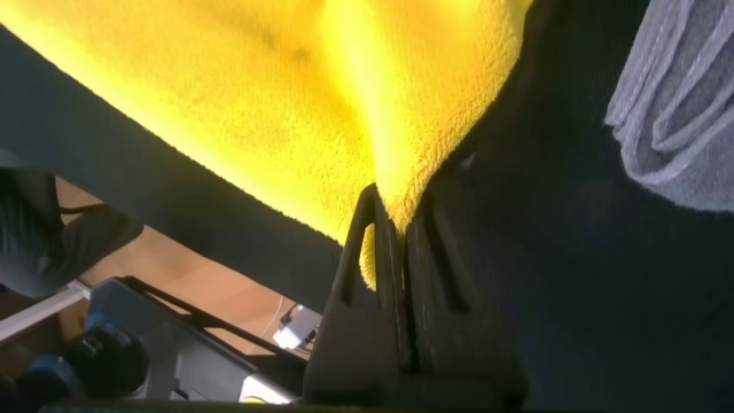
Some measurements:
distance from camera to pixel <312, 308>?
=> Somewhere near 31.8 centimeters.
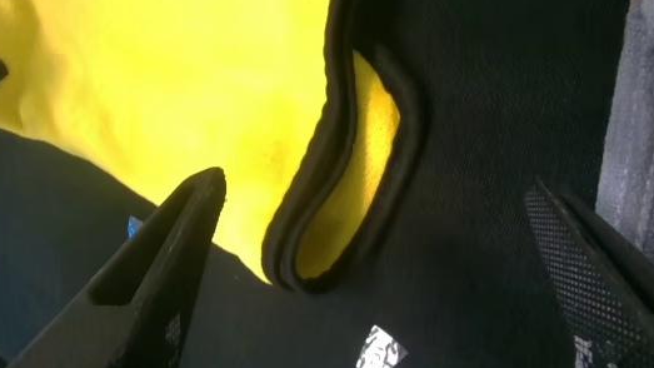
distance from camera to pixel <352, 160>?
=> Somewhere near 19.0 centimeters.
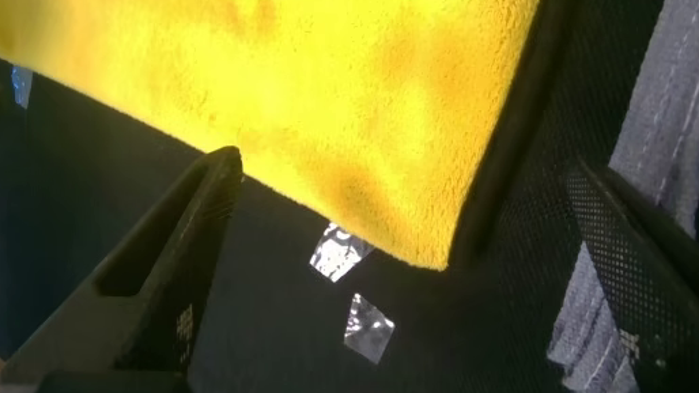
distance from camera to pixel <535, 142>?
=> Somewhere near 13.7 centimeters.
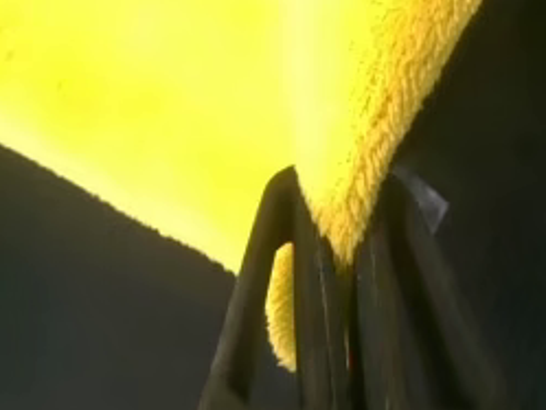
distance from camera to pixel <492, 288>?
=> Somewhere near 19.5 centimeters.
